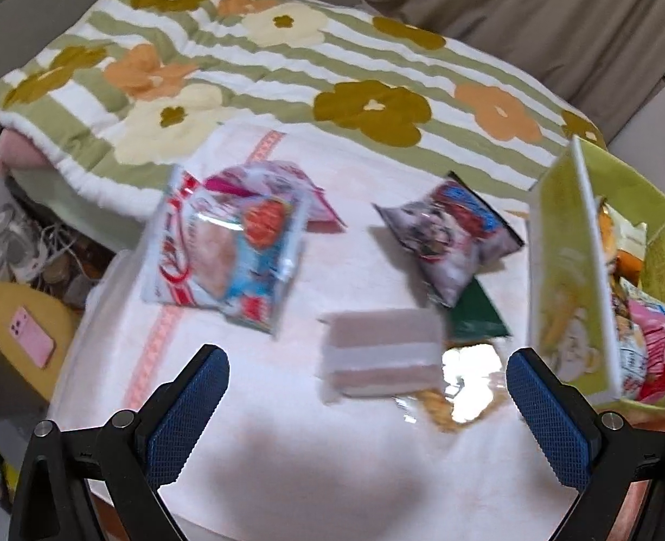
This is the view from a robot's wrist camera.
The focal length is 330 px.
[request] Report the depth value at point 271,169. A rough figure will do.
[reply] approx. 12 inches
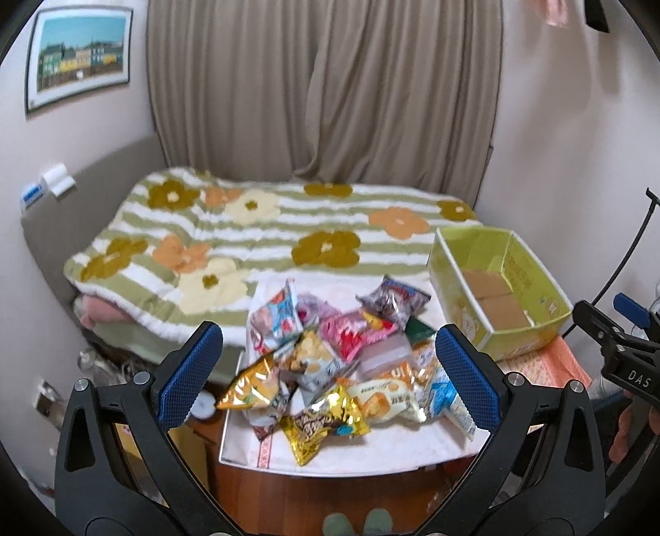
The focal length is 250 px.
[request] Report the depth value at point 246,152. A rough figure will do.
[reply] approx. 58 inches
